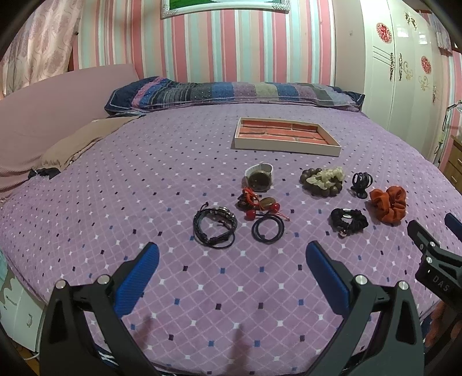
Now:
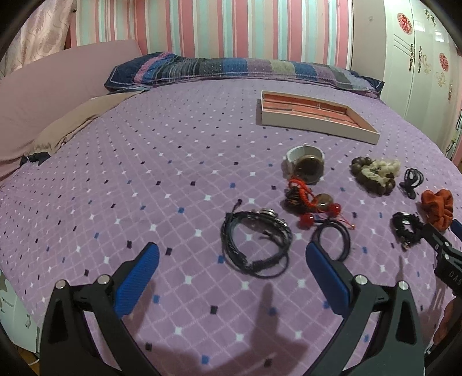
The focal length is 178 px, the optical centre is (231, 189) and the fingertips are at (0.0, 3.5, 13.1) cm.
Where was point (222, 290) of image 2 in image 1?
[191, 256]
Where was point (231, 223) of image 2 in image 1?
[199, 217]
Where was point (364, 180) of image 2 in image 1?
[309, 186]
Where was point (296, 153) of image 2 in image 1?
[252, 170]
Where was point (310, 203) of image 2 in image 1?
[254, 203]
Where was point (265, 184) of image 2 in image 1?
[227, 193]
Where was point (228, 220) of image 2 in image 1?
[198, 215]
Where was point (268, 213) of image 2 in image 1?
[222, 209]
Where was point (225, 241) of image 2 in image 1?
[195, 227]
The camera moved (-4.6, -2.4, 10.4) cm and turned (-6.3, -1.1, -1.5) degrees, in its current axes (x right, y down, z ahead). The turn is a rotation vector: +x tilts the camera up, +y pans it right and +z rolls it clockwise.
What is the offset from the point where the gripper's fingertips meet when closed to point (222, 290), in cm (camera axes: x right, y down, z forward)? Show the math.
In image 1: (191, 256)
Lens distortion: too large to triangulate
Depth: about 13.9 cm
Right of the camera: about -0.7 cm
Down from the camera: about 8.9 cm
From the fingertips = (right, down, depth) - fingertips = (-0.7, 8.9, 13.9) - (0.0, 3.5, 13.1) = (-0.7, 5.4, 0.8) cm
Is that point where the fingertips would close? no
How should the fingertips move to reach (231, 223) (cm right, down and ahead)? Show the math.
In image 1: (199, 217)
Lens distortion: small
Corrected for the turn = (199, 217) rotated by (6.3, 1.1, 1.5) degrees = (202, 196)
Parallax in x = 202 - 231 = -29 px
Pixels from centre = 202 - 231 = -29 px
Depth = (focal length * move right - pixels from centre * move ahead) / parallax = (178 * (-4.6) - (-29) * 10.4) / (-29) = (-818.8 - (-301.6)) / (-29) = -517.2 / (-29) = 17.8 cm
Right of the camera = (x - centre x) * depth / focal length = (231 - 231) * 17.8 / 178 = 0.0 cm
Down from the camera = (y - centre y) * depth / focal length = (223 - 189) * 17.8 / 178 = 3.4 cm
From the fingertips = (right, down, depth) - fingertips = (0.0, 3.4, 17.8) - (0.0, 3.5, 13.1) = (0.0, -0.1, 4.7) cm
Is that point where the fingertips would close? no
